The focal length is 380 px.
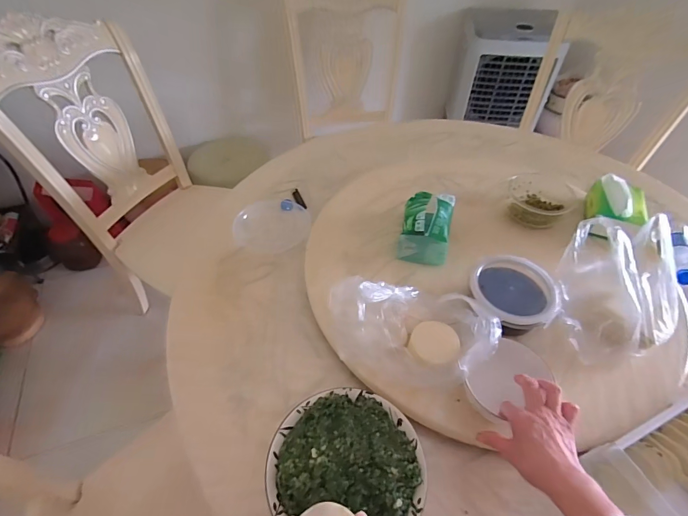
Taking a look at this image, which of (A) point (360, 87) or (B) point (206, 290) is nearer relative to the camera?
(B) point (206, 290)

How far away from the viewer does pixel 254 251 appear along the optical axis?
0.811 meters

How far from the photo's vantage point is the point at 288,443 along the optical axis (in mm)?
518

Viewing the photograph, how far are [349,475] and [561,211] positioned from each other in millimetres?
717

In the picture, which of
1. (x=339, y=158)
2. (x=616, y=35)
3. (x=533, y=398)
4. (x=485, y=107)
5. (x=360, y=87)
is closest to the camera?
(x=533, y=398)

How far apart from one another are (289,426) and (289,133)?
57.81 inches

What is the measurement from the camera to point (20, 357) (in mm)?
1400

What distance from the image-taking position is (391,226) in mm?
836

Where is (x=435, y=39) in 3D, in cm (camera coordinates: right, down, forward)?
(51.1, -122.3, 211.7)

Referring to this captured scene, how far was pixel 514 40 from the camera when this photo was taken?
5.948 ft

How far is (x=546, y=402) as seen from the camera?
483 mm

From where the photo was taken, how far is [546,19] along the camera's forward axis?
1765mm

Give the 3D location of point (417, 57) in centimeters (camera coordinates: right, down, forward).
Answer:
(43.3, -117.4, 221.3)

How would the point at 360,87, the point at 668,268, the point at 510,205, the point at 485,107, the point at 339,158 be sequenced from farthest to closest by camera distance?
the point at 485,107
the point at 360,87
the point at 339,158
the point at 510,205
the point at 668,268

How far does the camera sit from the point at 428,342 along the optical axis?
60.7 centimetres

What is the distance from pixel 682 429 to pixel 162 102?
72.42 inches

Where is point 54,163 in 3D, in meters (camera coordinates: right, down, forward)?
(-0.860, -0.279, 1.121)

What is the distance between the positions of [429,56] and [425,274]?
1.915 m

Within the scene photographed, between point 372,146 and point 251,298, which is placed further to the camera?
point 372,146

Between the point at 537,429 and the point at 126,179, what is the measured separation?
1.417m

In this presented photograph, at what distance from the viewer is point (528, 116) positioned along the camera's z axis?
59.55 inches

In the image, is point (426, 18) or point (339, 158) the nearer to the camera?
point (339, 158)

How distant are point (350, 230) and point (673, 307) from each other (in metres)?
0.594
